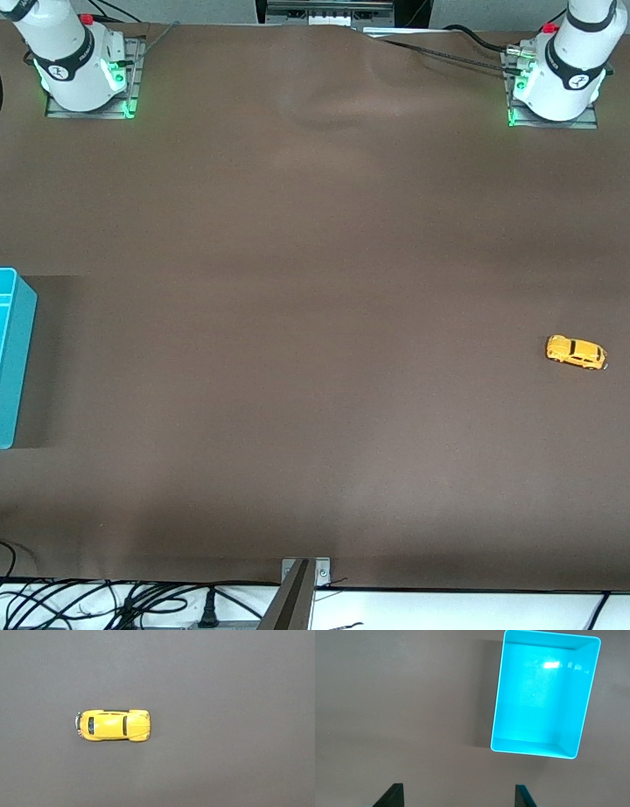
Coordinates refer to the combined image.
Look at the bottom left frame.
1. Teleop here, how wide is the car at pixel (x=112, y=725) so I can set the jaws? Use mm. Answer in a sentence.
The car at pixel (x=112, y=725) has a width of 44 millimeters.
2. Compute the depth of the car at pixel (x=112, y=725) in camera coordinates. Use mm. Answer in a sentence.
Seen from the camera, the car at pixel (x=112, y=725) lies at a depth of 562 millimeters.
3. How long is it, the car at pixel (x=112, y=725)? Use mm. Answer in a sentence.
The longest visible dimension of the car at pixel (x=112, y=725) is 115 millimeters.
